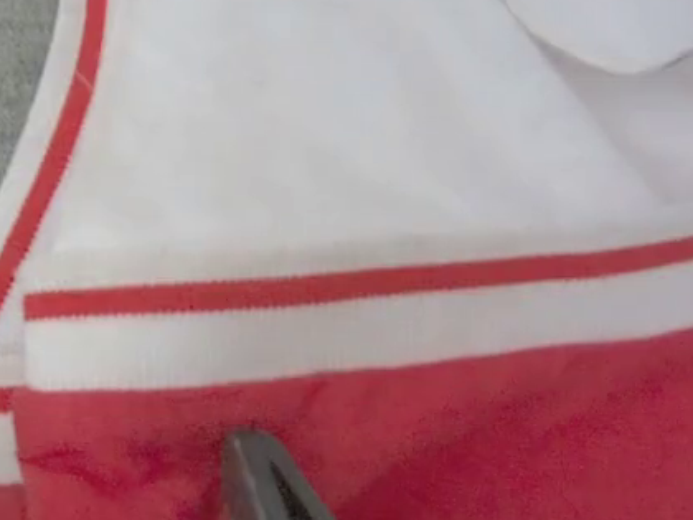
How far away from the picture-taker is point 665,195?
14.5 centimetres

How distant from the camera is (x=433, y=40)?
0.465 feet

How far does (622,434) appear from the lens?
13.2 centimetres

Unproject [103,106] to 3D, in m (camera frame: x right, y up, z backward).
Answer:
(-0.037, 0.025, -0.127)

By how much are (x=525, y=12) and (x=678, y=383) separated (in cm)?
6.3

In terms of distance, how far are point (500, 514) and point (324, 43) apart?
0.250 ft

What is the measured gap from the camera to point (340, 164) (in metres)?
0.128

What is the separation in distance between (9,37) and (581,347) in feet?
0.336

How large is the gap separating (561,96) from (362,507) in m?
0.070

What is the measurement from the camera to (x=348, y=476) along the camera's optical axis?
11.3 centimetres

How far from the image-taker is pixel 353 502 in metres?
0.115

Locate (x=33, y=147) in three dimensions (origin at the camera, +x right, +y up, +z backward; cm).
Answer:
(-4.8, 1.8, -12.2)

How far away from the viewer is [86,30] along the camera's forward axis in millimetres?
133

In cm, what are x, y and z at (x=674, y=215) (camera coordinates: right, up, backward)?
(4.6, 0.5, -13.7)

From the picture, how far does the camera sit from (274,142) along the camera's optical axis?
12.8 cm

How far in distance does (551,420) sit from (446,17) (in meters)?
0.065

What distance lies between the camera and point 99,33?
5.24 inches
